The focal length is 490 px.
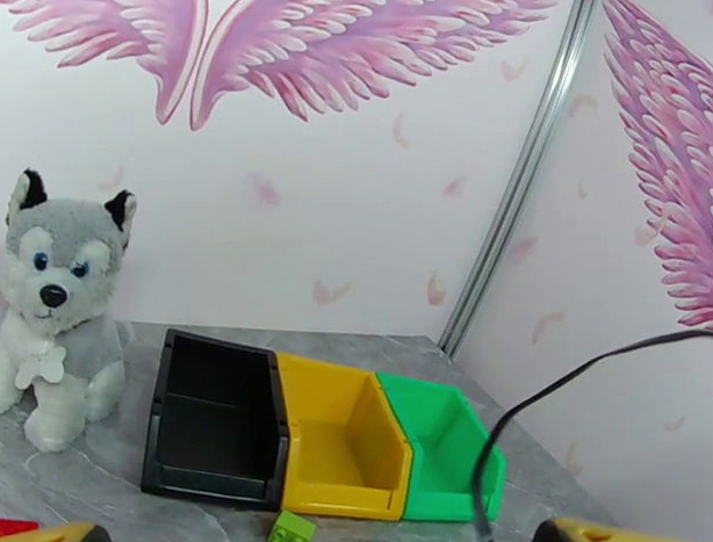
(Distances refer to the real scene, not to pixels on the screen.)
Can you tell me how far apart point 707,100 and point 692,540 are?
2.264ft

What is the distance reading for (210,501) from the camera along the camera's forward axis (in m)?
0.358

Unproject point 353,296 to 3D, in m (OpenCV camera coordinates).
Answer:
(-0.005, 0.041, 0.789)

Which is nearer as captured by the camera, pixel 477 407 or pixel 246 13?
pixel 246 13

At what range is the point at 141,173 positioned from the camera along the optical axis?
53.4 centimetres

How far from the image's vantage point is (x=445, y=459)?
56.1 centimetres

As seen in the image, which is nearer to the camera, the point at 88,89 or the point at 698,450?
the point at 88,89

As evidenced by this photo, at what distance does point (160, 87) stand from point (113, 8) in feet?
0.388

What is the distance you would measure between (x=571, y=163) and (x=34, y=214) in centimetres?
81.0

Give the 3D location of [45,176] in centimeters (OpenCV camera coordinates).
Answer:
(-35.4, -11.7, 46.9)

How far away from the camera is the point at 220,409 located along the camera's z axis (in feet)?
1.671

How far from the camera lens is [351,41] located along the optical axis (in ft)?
1.962

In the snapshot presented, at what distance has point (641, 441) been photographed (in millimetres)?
626

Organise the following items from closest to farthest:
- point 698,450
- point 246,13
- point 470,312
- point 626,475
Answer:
1. point 246,13
2. point 698,450
3. point 626,475
4. point 470,312

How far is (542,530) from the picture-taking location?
0.085 meters

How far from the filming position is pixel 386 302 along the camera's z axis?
0.834 meters

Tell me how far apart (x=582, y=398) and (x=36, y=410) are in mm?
768

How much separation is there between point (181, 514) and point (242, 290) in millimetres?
366

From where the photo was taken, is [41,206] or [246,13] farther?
[246,13]

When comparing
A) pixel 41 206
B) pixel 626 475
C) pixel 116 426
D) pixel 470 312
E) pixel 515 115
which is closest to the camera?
pixel 41 206

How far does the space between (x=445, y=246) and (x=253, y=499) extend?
0.586 m

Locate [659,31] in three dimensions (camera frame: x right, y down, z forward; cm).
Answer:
(54.9, -44.2, 65.1)

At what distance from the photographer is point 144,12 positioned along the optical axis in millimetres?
450
